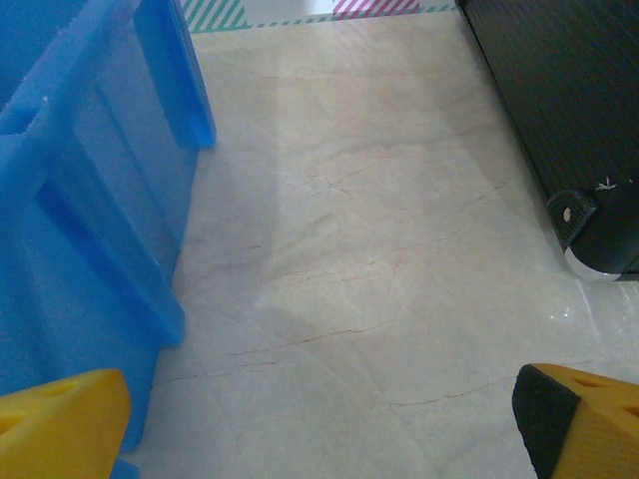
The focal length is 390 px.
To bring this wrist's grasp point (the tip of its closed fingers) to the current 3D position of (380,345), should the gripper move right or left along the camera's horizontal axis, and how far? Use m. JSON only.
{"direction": "right", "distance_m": 0.027}

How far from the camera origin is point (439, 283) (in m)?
0.186

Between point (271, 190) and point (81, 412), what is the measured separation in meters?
0.169

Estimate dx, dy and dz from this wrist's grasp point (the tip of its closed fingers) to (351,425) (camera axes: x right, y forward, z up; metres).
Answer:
(0.013, 0.056, -0.036)

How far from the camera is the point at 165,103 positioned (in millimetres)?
187

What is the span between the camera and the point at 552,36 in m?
0.199

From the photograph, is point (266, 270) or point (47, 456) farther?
point (266, 270)

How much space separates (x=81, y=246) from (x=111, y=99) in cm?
5.3

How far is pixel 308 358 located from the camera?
0.166m

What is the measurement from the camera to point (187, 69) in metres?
0.205

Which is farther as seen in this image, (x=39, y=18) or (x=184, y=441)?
(x=39, y=18)

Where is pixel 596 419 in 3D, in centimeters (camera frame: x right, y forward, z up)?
(4.9, 6.8, -3.1)

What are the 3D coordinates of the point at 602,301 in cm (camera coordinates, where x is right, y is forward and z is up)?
(13.0, 17.6, -2.8)

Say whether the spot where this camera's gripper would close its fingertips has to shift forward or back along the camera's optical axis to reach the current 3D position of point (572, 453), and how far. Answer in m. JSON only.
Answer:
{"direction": "back", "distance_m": 0.018}

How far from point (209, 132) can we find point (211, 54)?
0.455 feet

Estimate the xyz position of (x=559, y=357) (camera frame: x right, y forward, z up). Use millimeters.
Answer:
(101, 161, -48)

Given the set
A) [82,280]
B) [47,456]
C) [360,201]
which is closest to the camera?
[47,456]

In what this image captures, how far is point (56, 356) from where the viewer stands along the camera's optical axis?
0.099 m

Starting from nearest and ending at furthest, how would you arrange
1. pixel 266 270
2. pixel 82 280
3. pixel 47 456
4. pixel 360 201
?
1. pixel 47 456
2. pixel 82 280
3. pixel 266 270
4. pixel 360 201

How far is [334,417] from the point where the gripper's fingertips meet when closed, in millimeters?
68

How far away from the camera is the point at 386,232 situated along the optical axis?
0.207m

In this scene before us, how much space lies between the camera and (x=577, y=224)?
0.169 m

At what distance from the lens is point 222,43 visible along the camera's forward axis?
0.354 meters

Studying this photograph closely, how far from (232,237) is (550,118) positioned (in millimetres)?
177

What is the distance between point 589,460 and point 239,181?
0.679 ft

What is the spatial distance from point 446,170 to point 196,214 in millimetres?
149

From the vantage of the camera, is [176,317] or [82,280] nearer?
[82,280]
